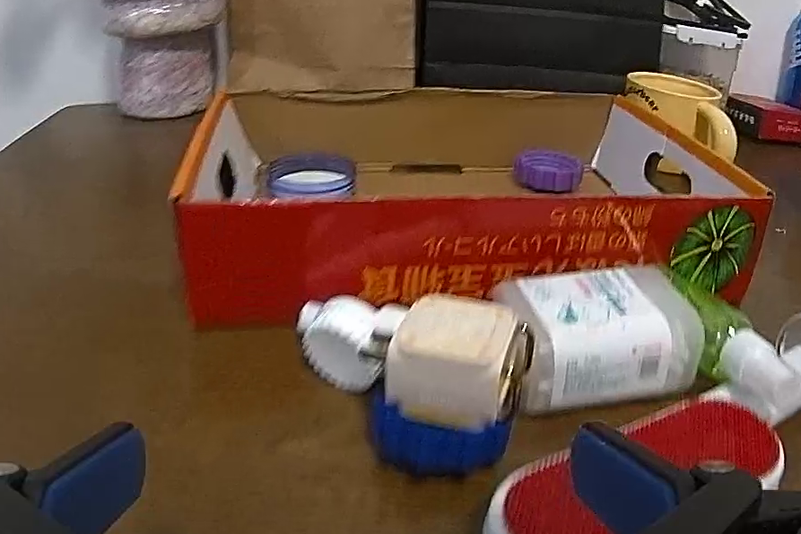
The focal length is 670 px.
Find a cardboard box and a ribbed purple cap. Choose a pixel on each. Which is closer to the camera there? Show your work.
Cardboard box: at (440, 217), depth ~ 31.3 cm
Ribbed purple cap: at (554, 172), depth ~ 49.0 cm
Compare the depths: 31.3 < 49.0
Closer to the camera: cardboard box
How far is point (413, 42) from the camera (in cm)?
66.3
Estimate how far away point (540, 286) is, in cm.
29.2
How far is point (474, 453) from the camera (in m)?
0.232
